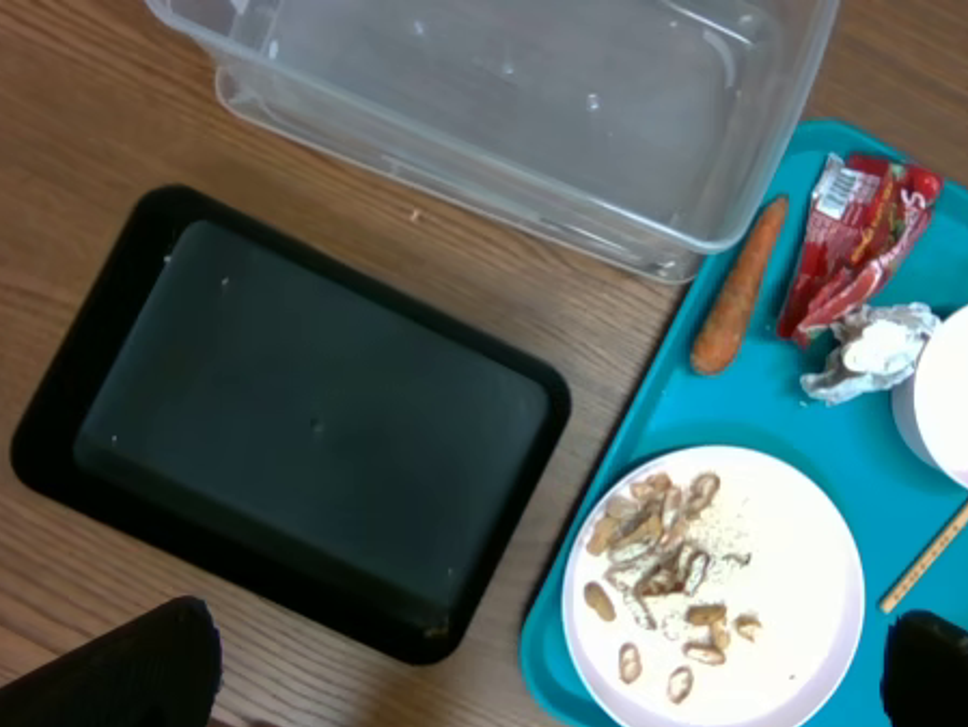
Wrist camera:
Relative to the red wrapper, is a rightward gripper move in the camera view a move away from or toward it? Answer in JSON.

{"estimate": "toward"}

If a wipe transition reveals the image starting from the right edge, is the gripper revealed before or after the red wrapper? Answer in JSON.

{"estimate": "after"}

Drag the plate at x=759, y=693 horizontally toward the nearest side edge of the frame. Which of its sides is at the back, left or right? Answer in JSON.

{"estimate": "left"}

